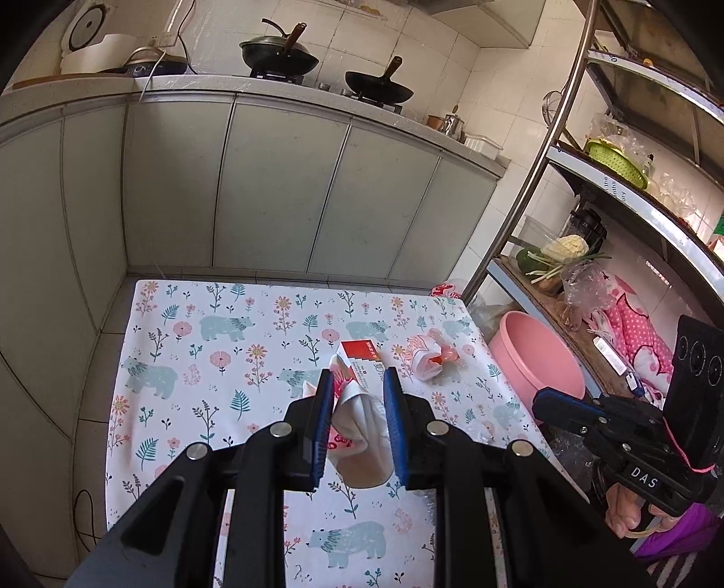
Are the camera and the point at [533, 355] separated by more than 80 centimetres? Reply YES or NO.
NO.
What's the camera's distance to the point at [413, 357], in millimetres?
320
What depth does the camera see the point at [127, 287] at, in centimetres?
79.3
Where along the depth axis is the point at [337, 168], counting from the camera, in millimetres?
897
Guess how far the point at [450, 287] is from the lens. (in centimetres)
119.7
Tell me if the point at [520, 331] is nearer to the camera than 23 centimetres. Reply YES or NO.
NO.
